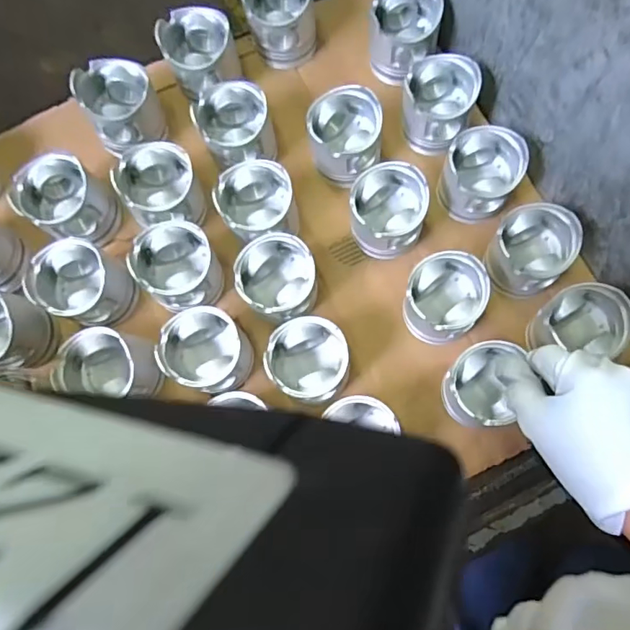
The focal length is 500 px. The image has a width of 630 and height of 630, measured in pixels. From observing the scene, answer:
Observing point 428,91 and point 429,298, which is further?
point 428,91

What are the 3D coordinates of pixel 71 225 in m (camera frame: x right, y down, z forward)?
(-0.296, -0.107, 0.644)

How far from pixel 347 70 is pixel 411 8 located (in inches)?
4.54

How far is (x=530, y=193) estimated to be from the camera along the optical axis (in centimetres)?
65.9

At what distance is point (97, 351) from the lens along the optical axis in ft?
1.951

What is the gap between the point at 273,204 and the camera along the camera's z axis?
2.175ft

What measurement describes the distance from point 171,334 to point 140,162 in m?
0.221

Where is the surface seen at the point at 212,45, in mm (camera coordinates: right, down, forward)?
(-137, -363, 718)

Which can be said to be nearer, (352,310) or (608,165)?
(608,165)

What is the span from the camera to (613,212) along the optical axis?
1.788 feet

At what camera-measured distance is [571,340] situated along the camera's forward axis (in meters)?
0.572

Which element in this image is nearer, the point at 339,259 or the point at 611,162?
the point at 611,162

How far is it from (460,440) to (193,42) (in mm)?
633

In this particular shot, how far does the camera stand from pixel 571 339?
57.2cm

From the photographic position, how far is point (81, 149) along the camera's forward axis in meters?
0.752

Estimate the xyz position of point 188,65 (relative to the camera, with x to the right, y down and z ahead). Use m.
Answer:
(-0.161, -0.321, 0.685)

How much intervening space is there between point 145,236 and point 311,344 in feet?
0.763

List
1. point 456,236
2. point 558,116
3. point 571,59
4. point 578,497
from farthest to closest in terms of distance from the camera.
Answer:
1. point 456,236
2. point 558,116
3. point 571,59
4. point 578,497

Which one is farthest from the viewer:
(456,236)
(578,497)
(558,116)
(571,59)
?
(456,236)

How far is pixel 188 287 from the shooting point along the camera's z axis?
0.601 meters

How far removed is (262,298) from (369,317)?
0.455ft

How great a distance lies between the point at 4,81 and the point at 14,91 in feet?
0.085

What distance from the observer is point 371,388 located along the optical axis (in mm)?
625
